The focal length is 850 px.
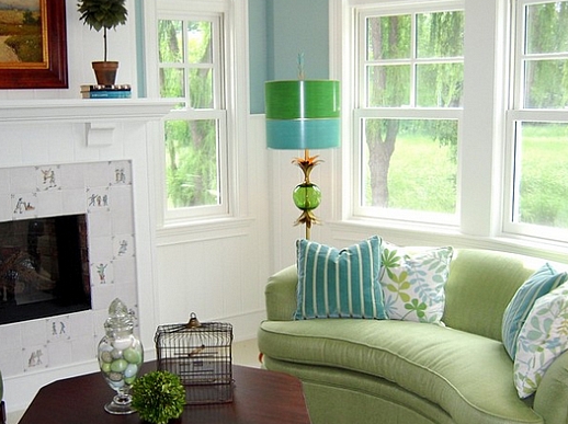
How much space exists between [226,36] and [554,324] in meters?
3.11

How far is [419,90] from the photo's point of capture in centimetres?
509

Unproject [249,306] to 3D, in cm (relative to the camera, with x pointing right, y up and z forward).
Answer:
(-23, -64, 570)

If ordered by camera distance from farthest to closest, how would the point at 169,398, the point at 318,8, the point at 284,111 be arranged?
the point at 318,8 > the point at 284,111 > the point at 169,398

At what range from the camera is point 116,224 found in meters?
4.77

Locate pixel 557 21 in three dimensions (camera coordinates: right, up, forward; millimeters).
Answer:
(1399, 974, 4402)

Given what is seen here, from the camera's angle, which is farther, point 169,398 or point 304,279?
point 304,279

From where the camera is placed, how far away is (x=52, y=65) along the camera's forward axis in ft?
15.0

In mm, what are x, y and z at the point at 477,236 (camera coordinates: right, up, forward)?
(1084, -136, 4759)

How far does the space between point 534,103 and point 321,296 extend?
156 centimetres

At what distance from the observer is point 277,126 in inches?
178

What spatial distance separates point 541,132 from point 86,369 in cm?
283

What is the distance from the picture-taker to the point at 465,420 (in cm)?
320

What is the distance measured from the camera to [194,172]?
5451 mm

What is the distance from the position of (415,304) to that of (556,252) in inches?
31.5

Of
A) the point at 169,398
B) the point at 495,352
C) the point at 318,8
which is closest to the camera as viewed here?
the point at 169,398

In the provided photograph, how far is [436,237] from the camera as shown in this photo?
490cm

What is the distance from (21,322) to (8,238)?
1.51ft

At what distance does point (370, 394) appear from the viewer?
3.87 meters

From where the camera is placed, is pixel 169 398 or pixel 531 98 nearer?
pixel 169 398

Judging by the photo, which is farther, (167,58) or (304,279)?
(167,58)

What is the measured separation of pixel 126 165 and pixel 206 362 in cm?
181

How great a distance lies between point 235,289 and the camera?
18.5 ft
